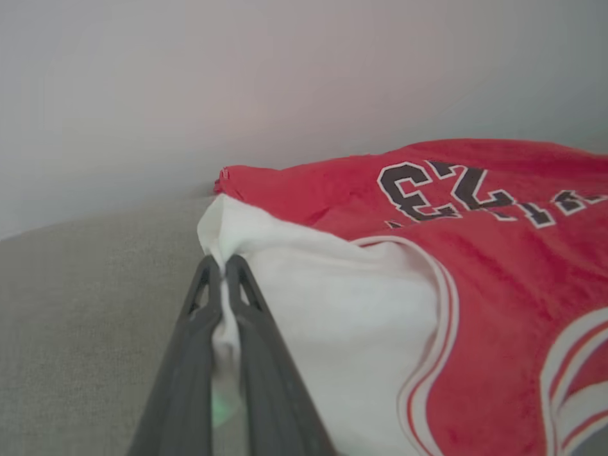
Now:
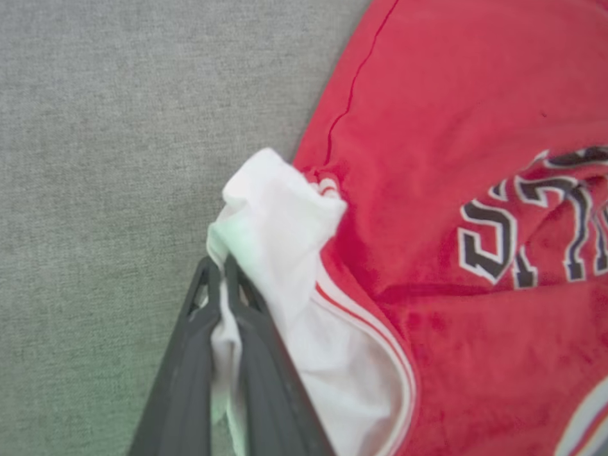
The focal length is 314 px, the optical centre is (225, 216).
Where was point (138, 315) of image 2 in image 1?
out of view
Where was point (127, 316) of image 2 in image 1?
out of view
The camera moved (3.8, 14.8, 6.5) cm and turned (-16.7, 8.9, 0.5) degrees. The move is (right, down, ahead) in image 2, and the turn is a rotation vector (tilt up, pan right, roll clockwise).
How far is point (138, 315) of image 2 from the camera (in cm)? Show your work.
In image 1: out of view, so can't triangulate
Depth by eye ≈ 12.5 cm
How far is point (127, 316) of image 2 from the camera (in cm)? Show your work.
In image 1: out of view, so can't triangulate
Depth by eye ≈ 12.4 cm
